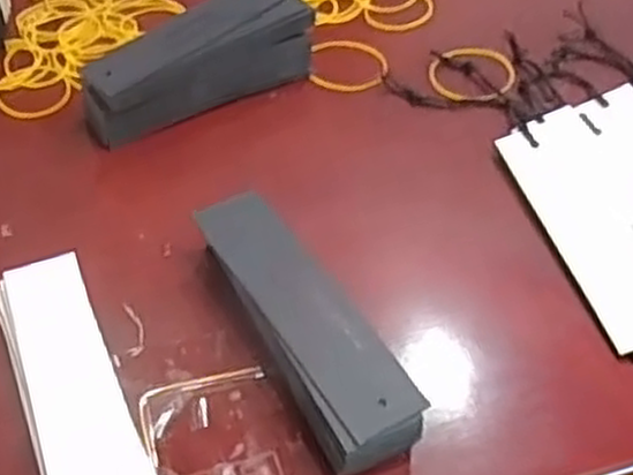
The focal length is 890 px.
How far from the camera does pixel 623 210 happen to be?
0.429 meters

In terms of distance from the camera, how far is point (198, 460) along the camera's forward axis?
352mm

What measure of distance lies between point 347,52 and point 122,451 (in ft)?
0.898

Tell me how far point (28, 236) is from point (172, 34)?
13.5 centimetres

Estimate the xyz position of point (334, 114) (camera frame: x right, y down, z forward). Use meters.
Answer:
(0.008, -0.068, 0.486)

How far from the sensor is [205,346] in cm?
38.6

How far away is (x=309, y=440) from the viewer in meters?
0.360

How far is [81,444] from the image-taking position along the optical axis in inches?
13.22

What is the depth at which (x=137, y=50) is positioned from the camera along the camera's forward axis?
45.7 cm

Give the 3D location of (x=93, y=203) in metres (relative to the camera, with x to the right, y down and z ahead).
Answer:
(-0.113, -0.017, 0.437)

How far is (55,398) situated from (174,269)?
0.287 feet

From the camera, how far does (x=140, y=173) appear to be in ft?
1.482

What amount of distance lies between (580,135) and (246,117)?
170 millimetres

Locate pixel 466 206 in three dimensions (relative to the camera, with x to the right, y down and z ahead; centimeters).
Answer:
(6.9, -1.6, 44.3)

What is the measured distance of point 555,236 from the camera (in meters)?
0.430

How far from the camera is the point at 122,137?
1.512 ft
